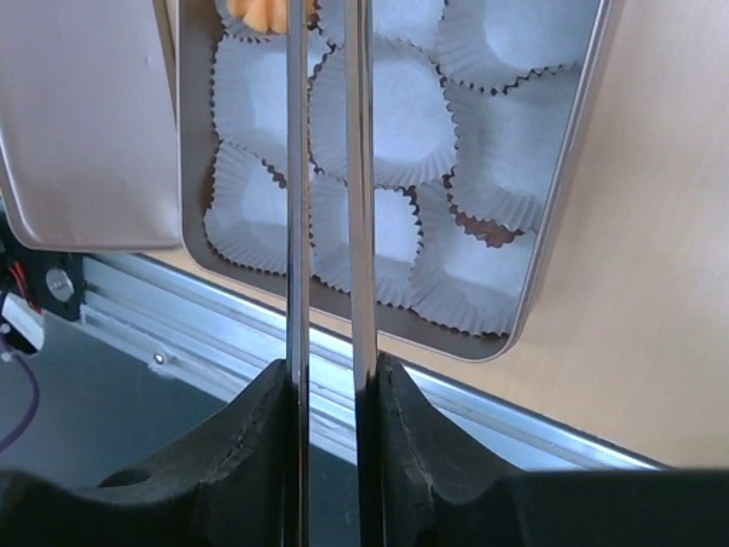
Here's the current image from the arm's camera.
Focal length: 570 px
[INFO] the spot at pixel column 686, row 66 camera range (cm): 23.0
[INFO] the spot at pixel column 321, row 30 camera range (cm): 26.3
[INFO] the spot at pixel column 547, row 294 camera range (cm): 28.4
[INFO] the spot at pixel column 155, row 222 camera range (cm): 37.9
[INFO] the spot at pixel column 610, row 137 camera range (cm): 24.9
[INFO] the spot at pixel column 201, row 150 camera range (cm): 29.8
